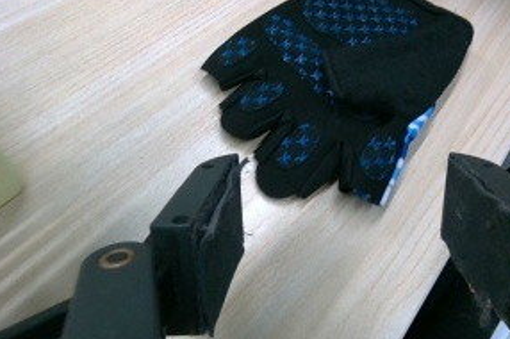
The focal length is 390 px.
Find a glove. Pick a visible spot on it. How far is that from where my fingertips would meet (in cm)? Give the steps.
Where the fingertips would meet: pixel (346, 179), depth ≈ 11.4 cm
Glove: pixel (341, 65), depth ≈ 15.7 cm
Ahead = object depth - fingertip depth = 15.7 - 11.4 = 4.3 cm
Right of the fingertips ≈ 0.2 cm
Down from the fingertips ≈ -4.3 cm
Distance = √(ahead² + right² + down²) = √(4.3² + 0.2² + (-4.3)²) = 6.1 cm
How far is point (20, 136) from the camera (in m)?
0.133
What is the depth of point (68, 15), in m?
0.164
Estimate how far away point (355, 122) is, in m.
0.150
